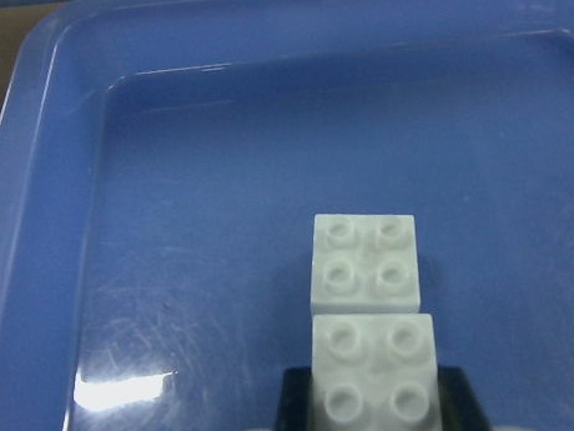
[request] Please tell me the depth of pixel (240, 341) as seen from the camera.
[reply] 7 inches
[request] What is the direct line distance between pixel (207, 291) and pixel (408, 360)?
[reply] 3 inches
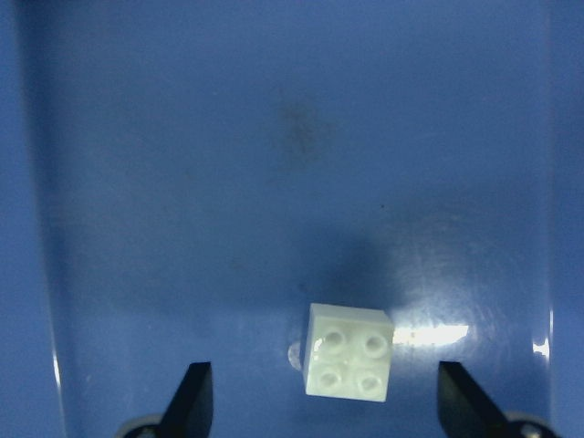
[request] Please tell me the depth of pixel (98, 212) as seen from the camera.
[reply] 7 inches
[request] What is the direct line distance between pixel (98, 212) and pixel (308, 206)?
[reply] 3 inches
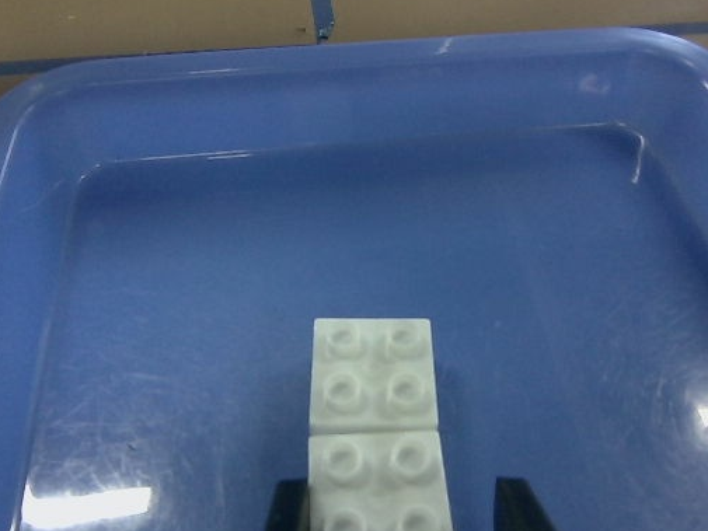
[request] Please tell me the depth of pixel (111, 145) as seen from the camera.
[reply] 10 inches
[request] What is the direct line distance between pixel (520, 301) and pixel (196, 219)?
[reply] 5 inches
